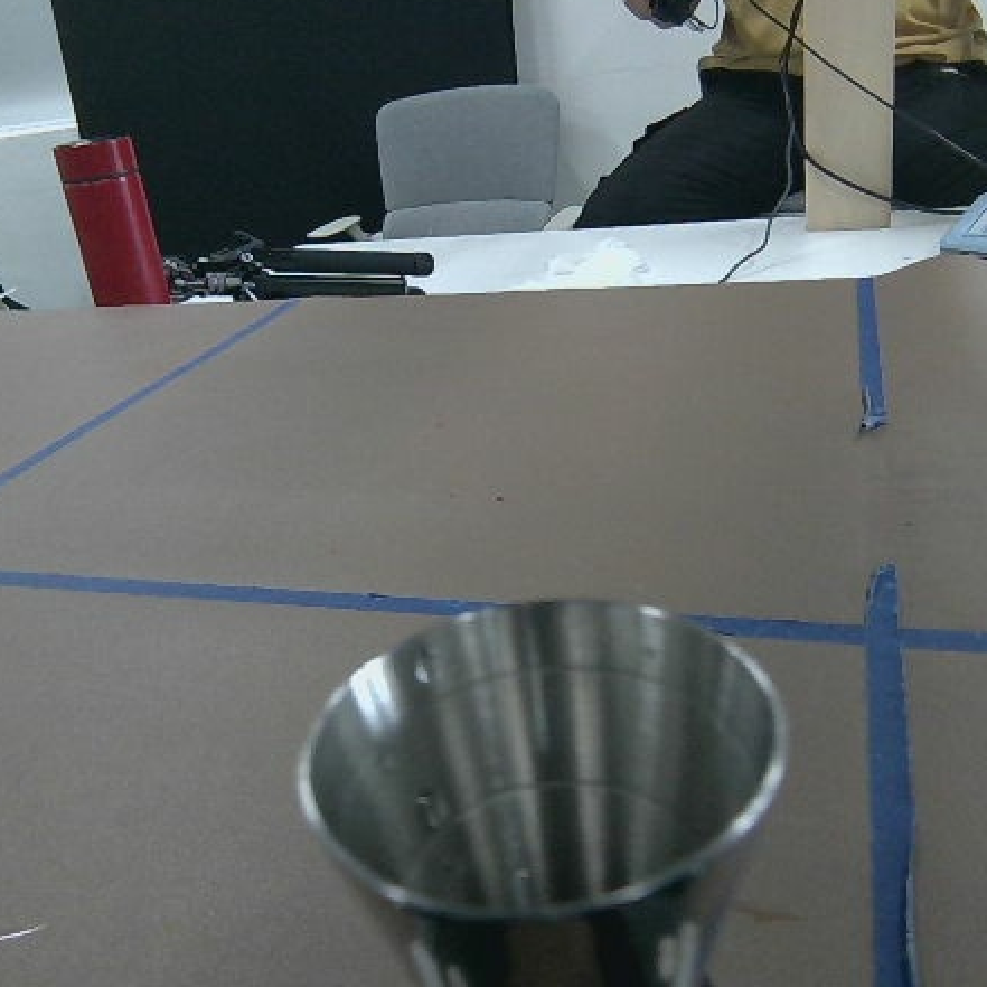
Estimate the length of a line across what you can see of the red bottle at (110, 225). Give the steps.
Real size ≈ 6.2 cm
Edge pixels: (76, 234), (150, 215)
Size in the image = √((150 − 76)² + (234 − 215)²) = 76 px
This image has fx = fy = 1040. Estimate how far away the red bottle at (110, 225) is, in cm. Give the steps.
Distance = focal length × real size / size in the image = 1040 × 6.2 / 76 = 84.8 cm
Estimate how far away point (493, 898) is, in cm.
12.5
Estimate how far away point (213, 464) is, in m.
0.498
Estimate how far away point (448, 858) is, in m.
0.123
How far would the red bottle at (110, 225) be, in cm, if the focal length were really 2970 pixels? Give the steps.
Distance = focal length × real size / size in the image = 2970 × 6.2 / 76 = 242.3 cm
